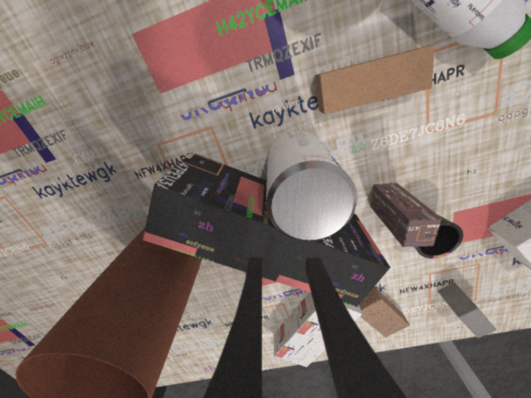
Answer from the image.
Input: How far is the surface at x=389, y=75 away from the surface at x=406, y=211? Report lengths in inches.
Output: 5.0 in
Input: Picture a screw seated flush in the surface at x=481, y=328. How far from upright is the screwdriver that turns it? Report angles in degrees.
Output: 0°
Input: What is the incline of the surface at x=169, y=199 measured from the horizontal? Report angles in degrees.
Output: 0°
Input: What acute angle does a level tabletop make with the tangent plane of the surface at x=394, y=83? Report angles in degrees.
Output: 0°
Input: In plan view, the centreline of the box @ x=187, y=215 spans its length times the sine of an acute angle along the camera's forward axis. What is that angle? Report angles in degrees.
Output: 22°
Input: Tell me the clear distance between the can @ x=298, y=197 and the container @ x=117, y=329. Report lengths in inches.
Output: 5.4 in
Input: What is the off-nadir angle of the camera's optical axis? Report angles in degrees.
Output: 26°
